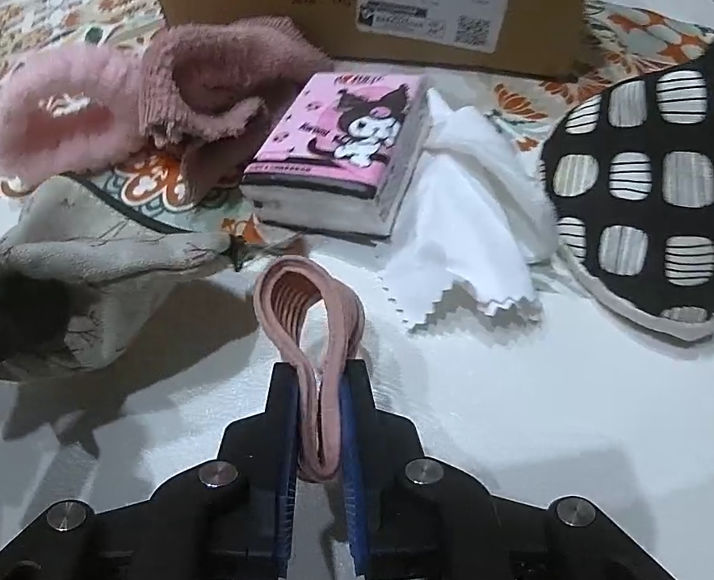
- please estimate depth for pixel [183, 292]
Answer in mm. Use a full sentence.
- The photo places pixel [183, 292] at a depth of 172 mm.
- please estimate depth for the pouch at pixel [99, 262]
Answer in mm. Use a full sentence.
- The photo places the pouch at pixel [99, 262] at a depth of 113 mm.
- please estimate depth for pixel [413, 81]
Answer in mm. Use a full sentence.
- The photo places pixel [413, 81] at a depth of 185 mm.
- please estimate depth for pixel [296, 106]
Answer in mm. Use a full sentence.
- The photo places pixel [296, 106] at a depth of 190 mm.
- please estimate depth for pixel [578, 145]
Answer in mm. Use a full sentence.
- The photo places pixel [578, 145] at a depth of 165 mm.
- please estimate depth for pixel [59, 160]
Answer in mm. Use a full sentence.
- The photo places pixel [59, 160] at a depth of 199 mm.
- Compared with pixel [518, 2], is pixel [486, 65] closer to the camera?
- No
